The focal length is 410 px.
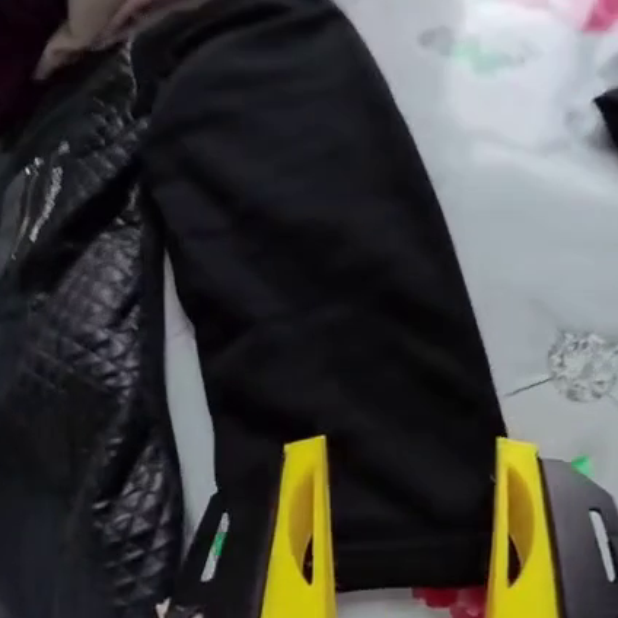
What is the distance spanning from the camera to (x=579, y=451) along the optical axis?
169mm

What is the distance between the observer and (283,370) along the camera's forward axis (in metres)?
0.226

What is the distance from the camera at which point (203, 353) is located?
26.4cm

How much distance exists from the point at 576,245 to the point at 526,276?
0.038 meters

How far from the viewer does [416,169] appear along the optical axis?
0.245m

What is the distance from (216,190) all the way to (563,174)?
0.739 ft

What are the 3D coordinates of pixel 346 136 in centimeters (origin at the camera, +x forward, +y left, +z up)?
(27.0, -2.0, 11.5)

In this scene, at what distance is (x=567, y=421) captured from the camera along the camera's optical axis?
0.177 meters

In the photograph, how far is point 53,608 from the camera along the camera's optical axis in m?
0.245

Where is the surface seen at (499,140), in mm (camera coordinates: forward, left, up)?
(255, -118, 121)

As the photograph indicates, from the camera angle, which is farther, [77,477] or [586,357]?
[77,477]

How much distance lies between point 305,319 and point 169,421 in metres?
0.115

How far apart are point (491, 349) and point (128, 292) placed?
0.251m

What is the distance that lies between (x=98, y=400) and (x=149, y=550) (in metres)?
0.109

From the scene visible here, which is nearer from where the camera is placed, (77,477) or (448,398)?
(448,398)

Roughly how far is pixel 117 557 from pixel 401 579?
19.5 cm

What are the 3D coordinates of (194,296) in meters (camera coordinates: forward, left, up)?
(0.268, 0.073, 0.010)

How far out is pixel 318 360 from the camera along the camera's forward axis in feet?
0.734

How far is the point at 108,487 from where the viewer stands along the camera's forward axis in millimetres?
251

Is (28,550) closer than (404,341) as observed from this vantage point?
No

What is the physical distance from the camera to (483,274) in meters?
0.222
